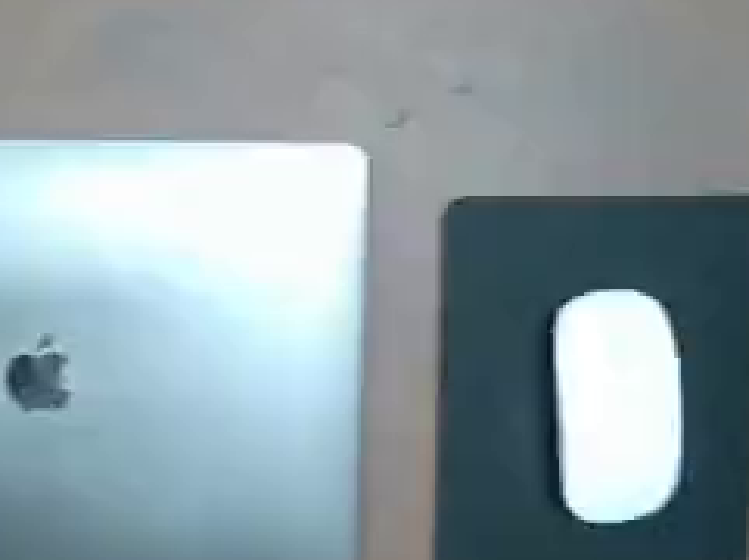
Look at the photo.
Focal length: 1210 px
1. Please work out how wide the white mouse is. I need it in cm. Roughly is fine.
Maybe 6 cm.
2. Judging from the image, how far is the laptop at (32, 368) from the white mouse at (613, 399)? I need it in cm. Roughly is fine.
Roughly 27 cm.
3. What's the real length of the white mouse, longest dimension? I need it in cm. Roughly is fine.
It measures roughly 11 cm.
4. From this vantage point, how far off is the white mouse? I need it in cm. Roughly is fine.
Roughly 57 cm.
